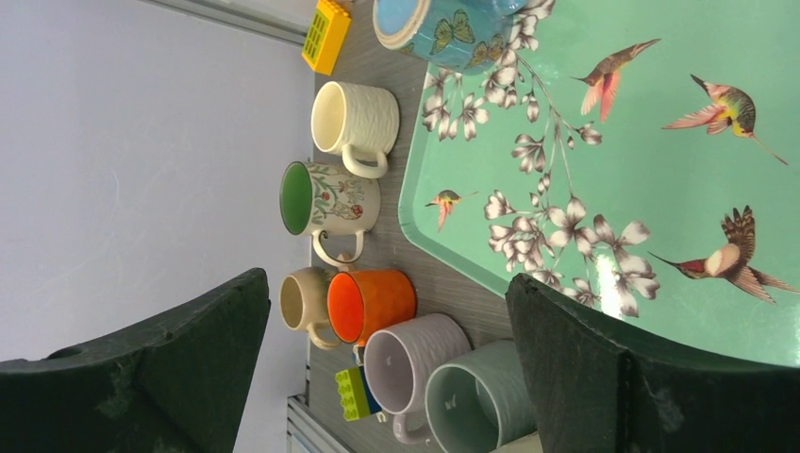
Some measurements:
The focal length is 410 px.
[request] To put the green tray seen at <657, 184> where the blue mug is, should it go right or left in the photo?
[reply] left
[request] is the handle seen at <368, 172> sitting to the left of the fingers?
[reply] yes
[request] Okay, so there's the handle. Is the green tray seen at <657, 184> closer to the camera than that, or farther?
[reply] closer
